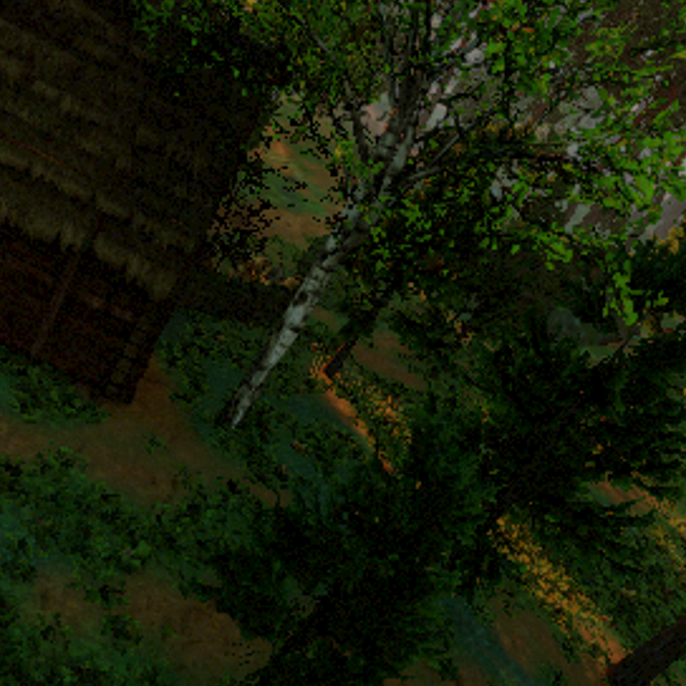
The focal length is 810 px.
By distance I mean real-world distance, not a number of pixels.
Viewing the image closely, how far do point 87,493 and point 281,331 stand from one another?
19.7 feet

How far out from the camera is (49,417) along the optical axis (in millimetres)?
16038

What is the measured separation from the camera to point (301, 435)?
21.1 metres

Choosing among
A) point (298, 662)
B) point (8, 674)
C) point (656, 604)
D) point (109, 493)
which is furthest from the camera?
point (656, 604)

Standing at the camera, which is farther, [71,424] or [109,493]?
[71,424]

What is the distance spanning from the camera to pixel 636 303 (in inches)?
524

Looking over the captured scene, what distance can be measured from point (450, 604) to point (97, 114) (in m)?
13.3

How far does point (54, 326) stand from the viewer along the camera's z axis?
1720cm

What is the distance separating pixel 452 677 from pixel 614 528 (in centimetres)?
451

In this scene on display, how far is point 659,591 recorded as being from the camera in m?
28.1

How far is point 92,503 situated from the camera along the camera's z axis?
1457 cm

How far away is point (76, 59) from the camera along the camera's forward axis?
55.2 feet

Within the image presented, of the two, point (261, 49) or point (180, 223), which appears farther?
point (261, 49)

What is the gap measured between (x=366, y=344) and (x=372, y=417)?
5.38 m

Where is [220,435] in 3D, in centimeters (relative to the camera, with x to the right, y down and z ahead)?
(-303, 221, 1912)

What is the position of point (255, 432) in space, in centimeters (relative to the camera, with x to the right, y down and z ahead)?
(-230, 224, 2008)

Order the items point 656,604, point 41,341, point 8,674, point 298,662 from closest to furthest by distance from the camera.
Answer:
point 298,662, point 8,674, point 41,341, point 656,604

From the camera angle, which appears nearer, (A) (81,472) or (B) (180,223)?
(A) (81,472)

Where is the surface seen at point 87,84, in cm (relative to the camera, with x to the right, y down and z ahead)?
(-557, -559, 1683)

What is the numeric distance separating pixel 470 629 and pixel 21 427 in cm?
1070

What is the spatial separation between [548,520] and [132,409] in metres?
8.96

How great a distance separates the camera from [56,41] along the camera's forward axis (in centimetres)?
1692

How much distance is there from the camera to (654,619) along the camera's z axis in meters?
26.5
